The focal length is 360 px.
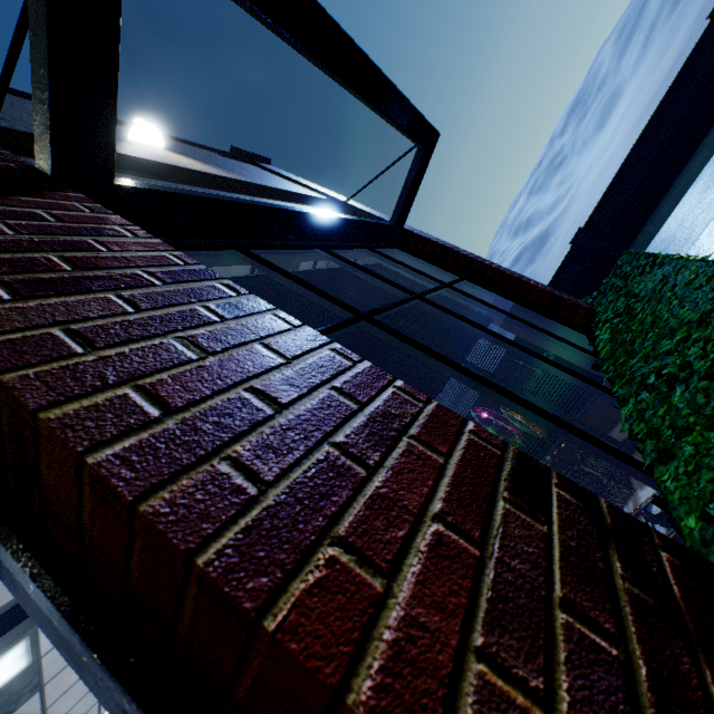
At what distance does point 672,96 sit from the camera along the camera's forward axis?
9688 mm

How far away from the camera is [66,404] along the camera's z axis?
56 centimetres

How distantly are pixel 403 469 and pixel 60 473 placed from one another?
0.57 meters

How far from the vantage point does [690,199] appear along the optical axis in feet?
25.7

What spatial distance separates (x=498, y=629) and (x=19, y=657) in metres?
7.01

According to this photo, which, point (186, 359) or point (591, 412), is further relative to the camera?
point (591, 412)

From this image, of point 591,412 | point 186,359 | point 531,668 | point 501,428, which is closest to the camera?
point 531,668

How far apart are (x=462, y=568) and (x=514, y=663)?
0.12 meters

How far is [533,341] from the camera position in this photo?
4.89 m

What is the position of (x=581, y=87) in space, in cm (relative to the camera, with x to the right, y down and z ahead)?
(3440, -4122, 5462)

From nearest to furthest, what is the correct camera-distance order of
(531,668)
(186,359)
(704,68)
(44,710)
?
(531,668) → (186,359) → (44,710) → (704,68)

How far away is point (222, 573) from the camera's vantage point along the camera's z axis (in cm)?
43

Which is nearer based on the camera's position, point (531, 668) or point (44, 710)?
point (531, 668)

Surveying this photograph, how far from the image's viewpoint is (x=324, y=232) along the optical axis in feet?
11.5

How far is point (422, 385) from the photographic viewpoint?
234 cm

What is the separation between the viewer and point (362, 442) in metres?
0.73

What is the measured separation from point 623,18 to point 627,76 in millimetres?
18444

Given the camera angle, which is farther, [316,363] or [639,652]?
[316,363]

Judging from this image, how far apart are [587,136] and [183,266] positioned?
199ft

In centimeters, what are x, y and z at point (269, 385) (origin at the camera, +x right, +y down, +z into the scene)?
(-19, 6, 79)

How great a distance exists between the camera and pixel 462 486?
720mm

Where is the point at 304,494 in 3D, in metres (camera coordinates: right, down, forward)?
(-0.08, 0.22, 0.57)

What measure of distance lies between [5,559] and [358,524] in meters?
0.64
